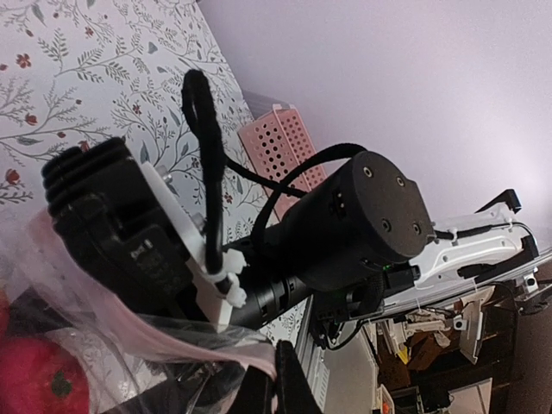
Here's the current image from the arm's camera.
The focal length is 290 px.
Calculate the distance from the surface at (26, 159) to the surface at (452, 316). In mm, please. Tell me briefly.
The distance of the surface at (26, 159) from the surface at (452, 316) is about 1040 mm.

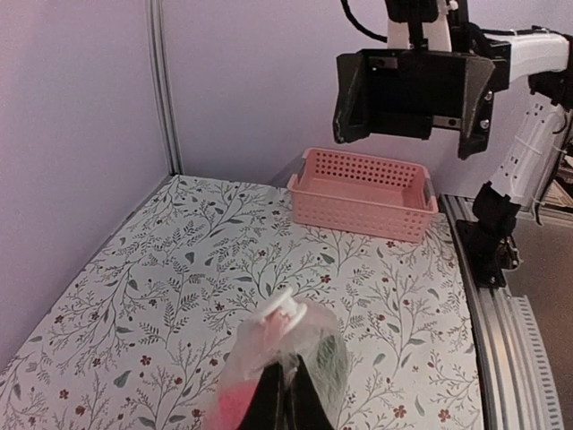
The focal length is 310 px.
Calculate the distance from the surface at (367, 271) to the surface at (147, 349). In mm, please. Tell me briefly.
The distance of the surface at (367, 271) from the surface at (147, 349) is about 382 mm.

